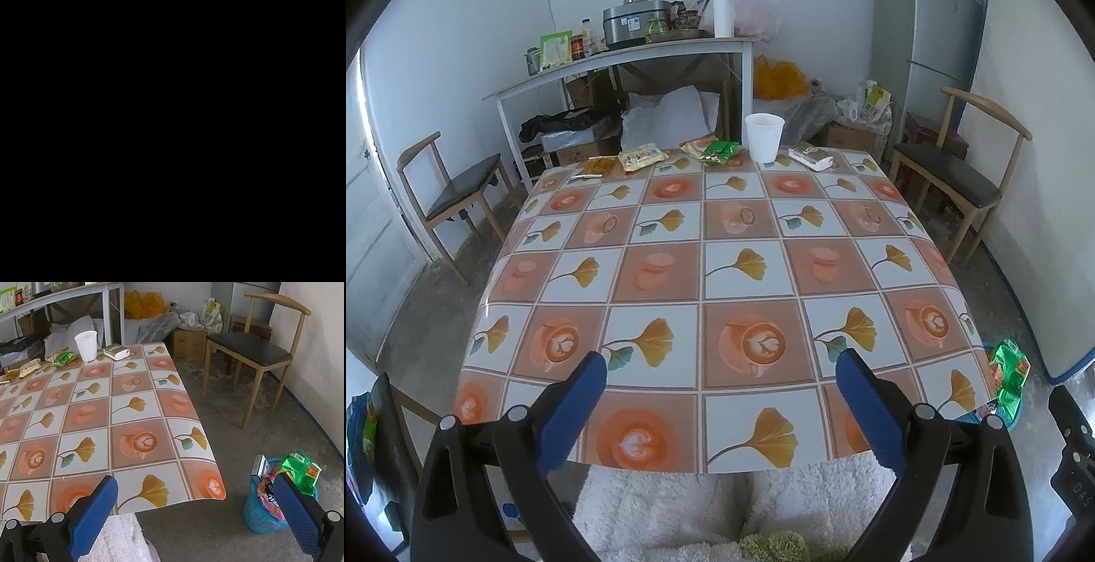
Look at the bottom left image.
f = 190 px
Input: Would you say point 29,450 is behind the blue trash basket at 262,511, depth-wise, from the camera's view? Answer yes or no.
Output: no
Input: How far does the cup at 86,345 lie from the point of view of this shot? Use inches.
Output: 20 inches
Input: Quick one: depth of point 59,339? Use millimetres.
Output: 1251 millimetres
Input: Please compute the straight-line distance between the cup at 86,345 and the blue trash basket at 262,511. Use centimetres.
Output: 72 centimetres
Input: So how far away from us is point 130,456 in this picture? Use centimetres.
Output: 28 centimetres
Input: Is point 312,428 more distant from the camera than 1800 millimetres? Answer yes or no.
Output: no
